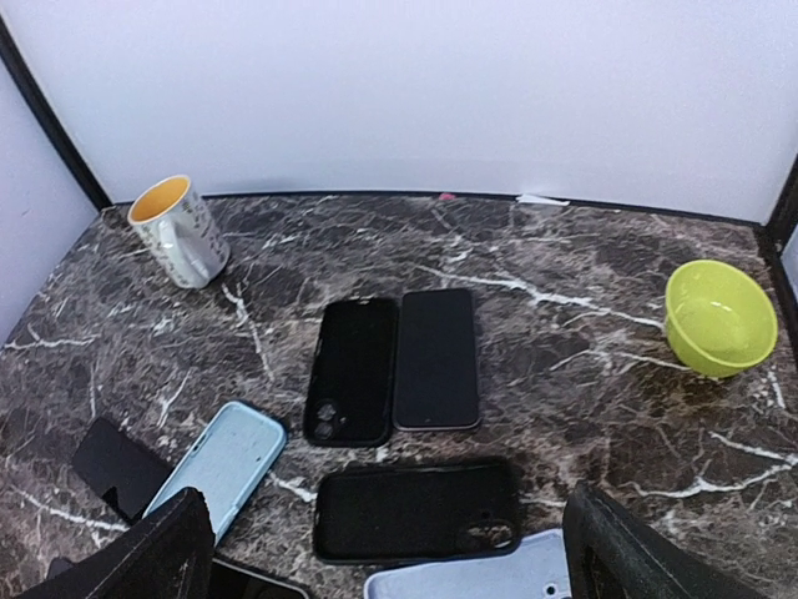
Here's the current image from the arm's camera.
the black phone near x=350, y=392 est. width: 7.4 centimeters
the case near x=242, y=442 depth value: 35.1 centimeters
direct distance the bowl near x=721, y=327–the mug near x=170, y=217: 56.8 centimeters
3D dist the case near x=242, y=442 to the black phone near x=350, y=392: 10.9 centimeters
